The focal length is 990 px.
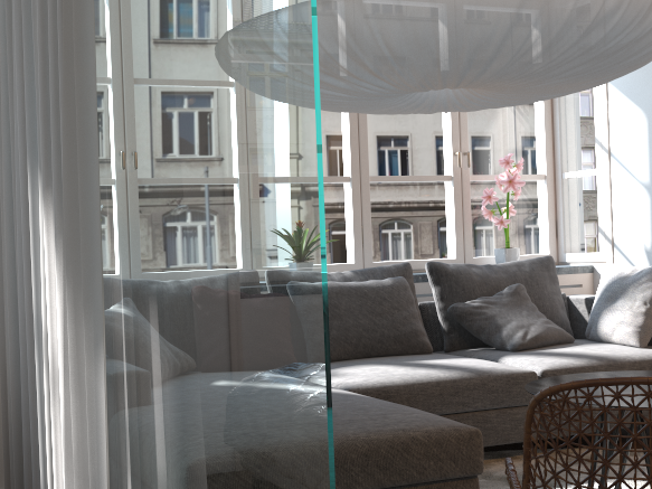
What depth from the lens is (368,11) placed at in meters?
2.60

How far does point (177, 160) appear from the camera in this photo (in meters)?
2.03

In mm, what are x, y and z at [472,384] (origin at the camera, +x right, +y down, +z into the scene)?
(622, 596, 4254)

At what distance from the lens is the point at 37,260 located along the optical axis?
2.94 m

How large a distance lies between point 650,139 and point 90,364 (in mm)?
4137

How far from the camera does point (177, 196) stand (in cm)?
204

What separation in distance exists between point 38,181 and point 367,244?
9.96 ft

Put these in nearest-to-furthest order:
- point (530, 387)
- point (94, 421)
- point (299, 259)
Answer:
point (299, 259)
point (94, 421)
point (530, 387)

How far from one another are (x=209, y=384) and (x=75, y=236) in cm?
67

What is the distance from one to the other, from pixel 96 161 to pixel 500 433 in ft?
8.33

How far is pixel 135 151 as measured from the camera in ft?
7.62

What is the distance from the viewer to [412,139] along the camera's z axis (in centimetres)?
5481

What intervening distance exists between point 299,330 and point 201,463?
0.58 metres

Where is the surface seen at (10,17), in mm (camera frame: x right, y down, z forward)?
(-1096, -789, 3387)

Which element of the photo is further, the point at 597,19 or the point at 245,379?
the point at 597,19

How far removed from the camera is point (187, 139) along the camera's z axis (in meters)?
1.96

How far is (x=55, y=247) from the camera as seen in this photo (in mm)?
2612

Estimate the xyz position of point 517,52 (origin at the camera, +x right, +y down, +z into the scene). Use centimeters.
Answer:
(52, -52, 273)

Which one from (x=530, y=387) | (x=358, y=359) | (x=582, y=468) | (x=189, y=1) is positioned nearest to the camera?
(x=189, y=1)

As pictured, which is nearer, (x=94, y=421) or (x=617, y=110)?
(x=94, y=421)

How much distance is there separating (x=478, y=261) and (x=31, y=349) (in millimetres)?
3565

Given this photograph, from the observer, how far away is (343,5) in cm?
261

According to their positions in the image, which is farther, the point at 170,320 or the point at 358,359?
the point at 358,359
